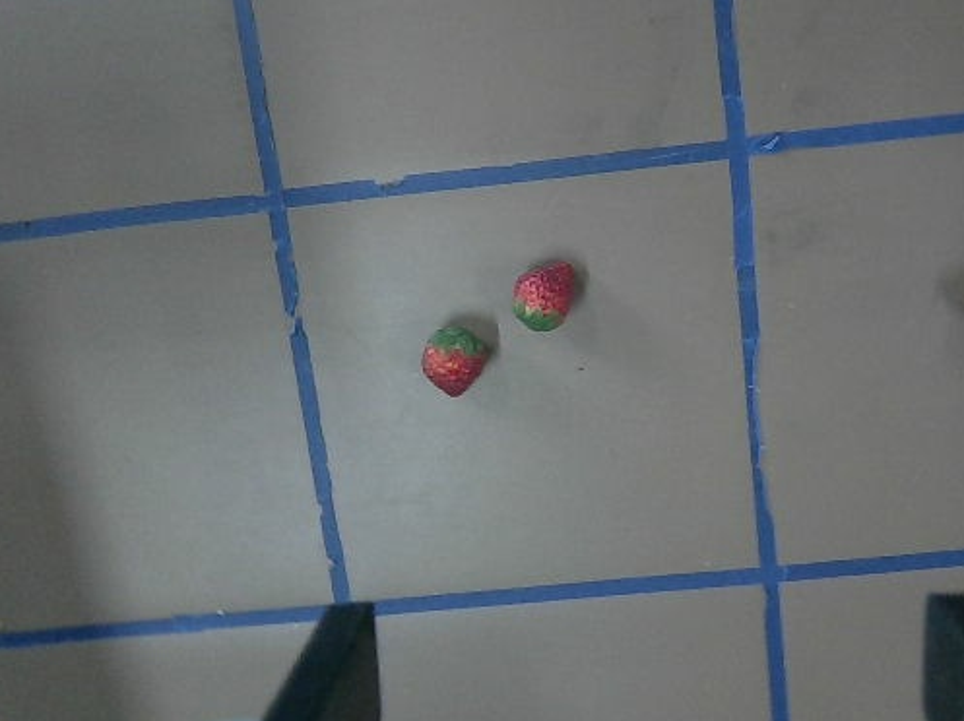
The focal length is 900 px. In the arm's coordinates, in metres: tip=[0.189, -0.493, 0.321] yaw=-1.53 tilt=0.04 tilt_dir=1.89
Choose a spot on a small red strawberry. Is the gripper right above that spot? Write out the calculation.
Small red strawberry: at (454, 355)
Going straight down, the gripper lands at: (627, 334)
Gap right in the picture ≈ -0.088 m
Gap up in the picture ≈ -0.004 m
Picture right, in the arm's axes = (cos(yaw), sin(yaw)) = (cos(-1.53), sin(-1.53)) = (0.041, -0.999)
Picture up, in the arm's axes = (-sin(yaw), cos(yaw)) = (0.999, 0.041)
Move = gap right * picture right + gap up * picture up = -0.088 * (0.041, -0.999) + (-0.004) * (0.999, 0.041) = (-0.008, 0.088) m
New position = tip + move = (0.189, -0.493) + (-0.008, 0.088) = (0.181, -0.405) m
Length of the move = sqrt((-0.008)^2 + 0.088^2) = 0.088 m
Lined up (within 0.02 m)? 0.088 >= 0.02, so no
